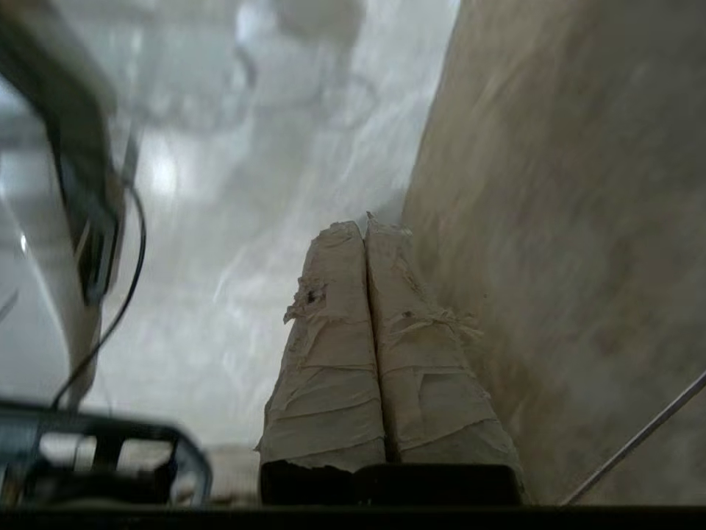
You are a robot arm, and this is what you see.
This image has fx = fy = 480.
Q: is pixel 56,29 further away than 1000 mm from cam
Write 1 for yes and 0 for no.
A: 0
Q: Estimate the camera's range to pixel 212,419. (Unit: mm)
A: 1206
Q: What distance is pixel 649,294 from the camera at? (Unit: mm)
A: 351
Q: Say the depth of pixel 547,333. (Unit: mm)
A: 461
